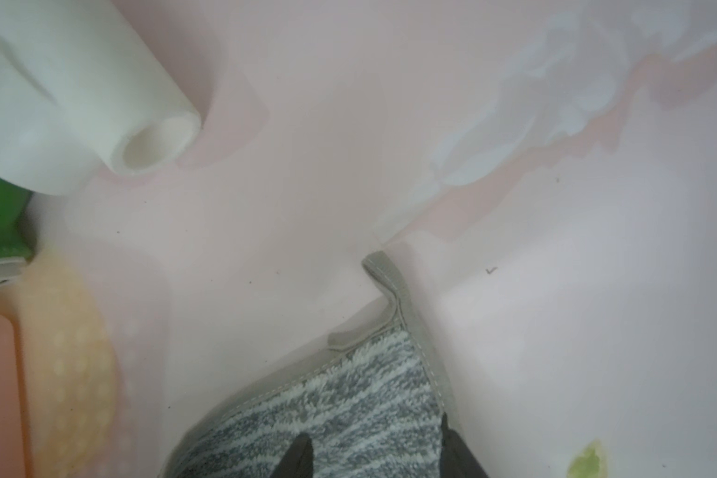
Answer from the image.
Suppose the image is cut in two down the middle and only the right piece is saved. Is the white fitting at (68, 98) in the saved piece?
no
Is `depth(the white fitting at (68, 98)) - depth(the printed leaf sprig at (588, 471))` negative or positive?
negative
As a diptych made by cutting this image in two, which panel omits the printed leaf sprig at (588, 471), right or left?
left
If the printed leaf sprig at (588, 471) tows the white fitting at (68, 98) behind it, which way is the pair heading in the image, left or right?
right
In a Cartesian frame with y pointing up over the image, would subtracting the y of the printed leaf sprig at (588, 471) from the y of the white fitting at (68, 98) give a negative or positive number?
positive
